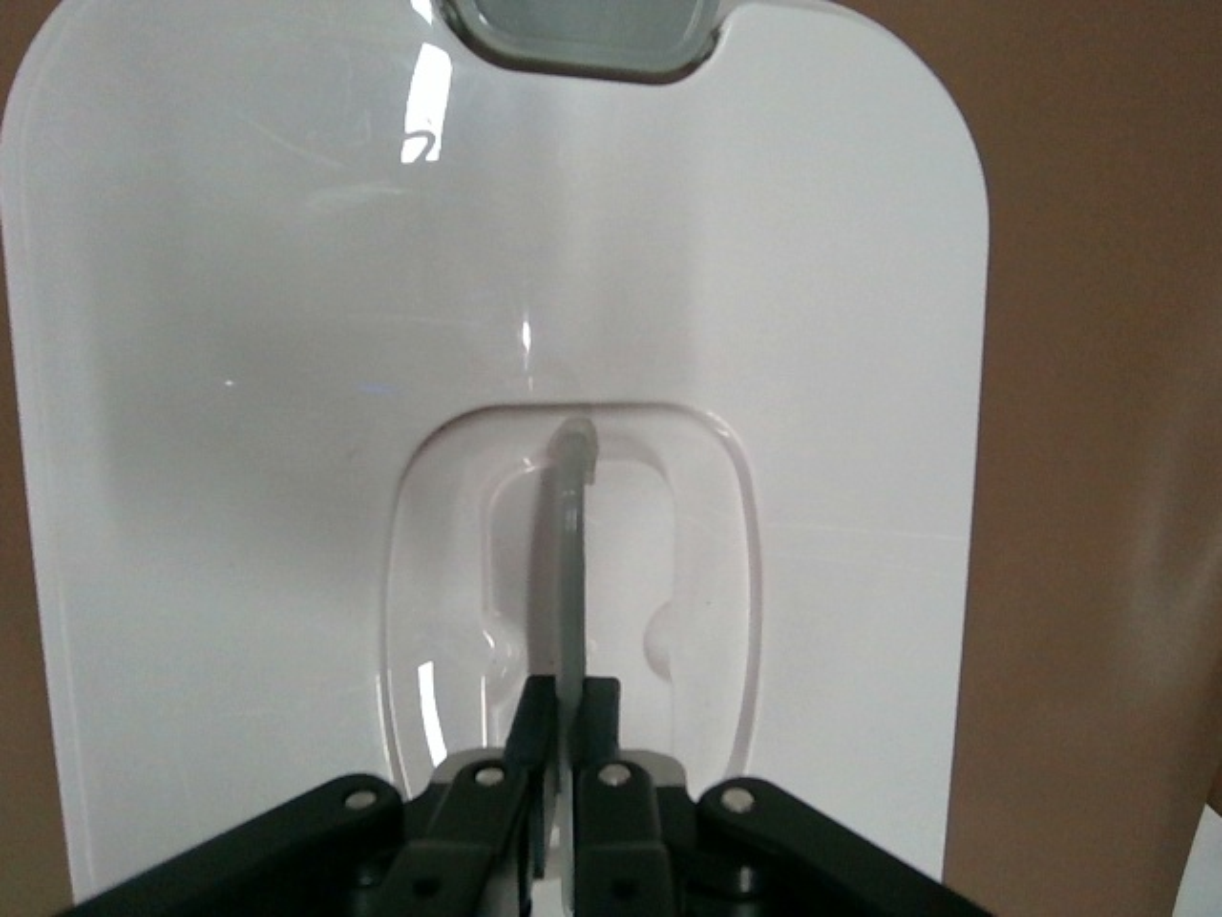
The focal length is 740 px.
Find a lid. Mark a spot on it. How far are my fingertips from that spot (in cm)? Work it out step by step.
Where the fingertips would meet: pixel (570, 746), depth ≈ 16.4 cm
Lid: pixel (251, 381), depth ≈ 16.1 cm
Forward = object depth - fingertip depth = 16.1 - 16.4 = -0.3 cm
Right of the fingertips ≈ -7.0 cm
Down from the fingertips ≈ -8.1 cm
Straight-line distance = sqrt(forward^2 + right^2 + down^2) = sqrt((-0.3)^2 + (-7.0)^2 + (-8.1)^2) = 10.7 cm
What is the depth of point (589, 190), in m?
0.165
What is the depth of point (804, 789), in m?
0.199
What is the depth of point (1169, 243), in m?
0.440
